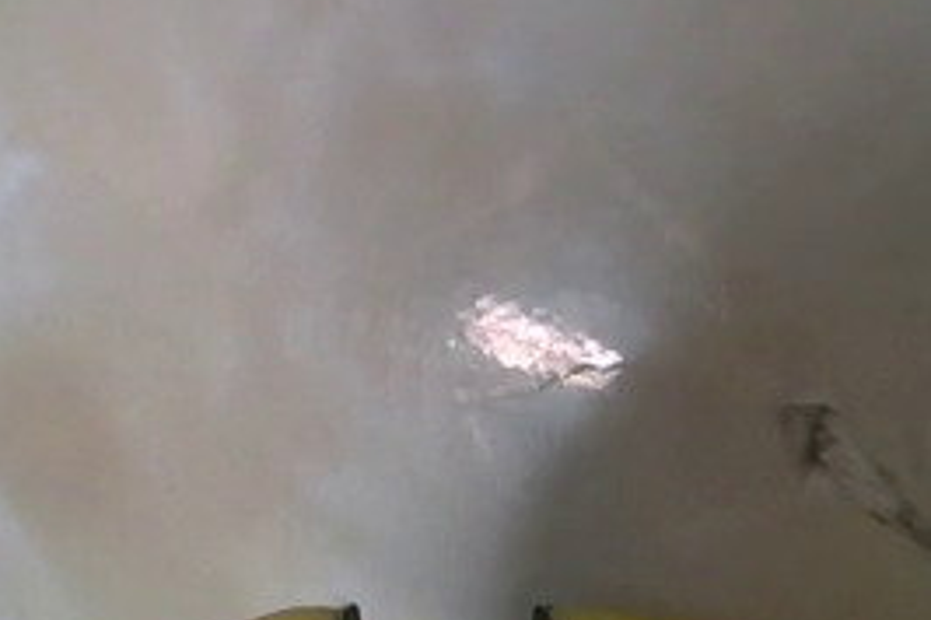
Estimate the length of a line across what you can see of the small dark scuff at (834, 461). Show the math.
Real size ≈ 1.1 cm
Edges: (783, 406), (917, 549)
Size in the image = √((917 - 783)² + (549 - 406)²) = 196 px
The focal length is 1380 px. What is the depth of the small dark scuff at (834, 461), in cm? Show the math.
Distance = focal length · real size / size in the image = 1380 · 1.1 / 196 = 7.7 cm
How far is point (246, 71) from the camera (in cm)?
10.4
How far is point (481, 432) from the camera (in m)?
0.097
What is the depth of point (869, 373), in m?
0.079
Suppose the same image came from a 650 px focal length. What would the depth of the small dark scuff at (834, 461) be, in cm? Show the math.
Distance = focal length · real size / size in the image = 650 · 1.1 / 196 = 3.6 cm
